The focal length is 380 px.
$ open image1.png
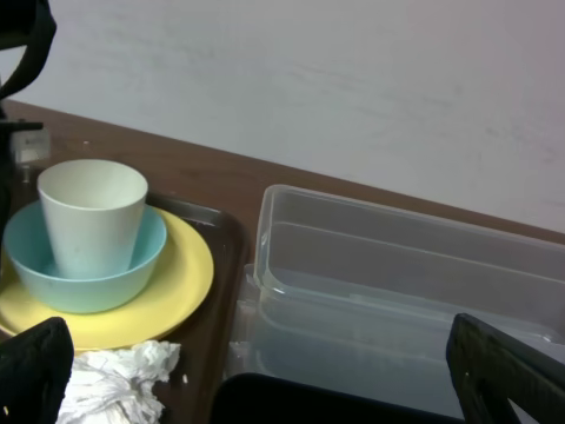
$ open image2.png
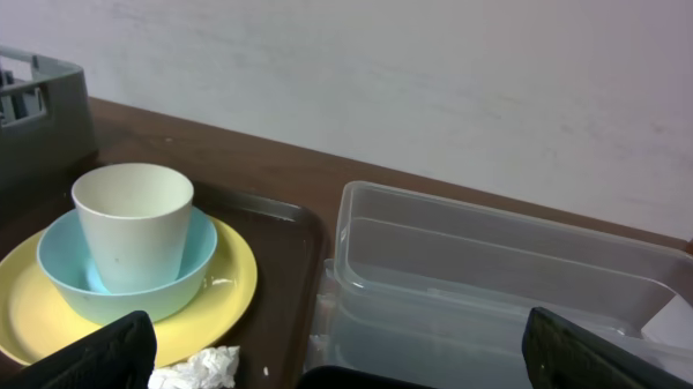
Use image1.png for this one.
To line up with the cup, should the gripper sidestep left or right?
Left.
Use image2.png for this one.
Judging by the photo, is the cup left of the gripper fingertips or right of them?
Left.
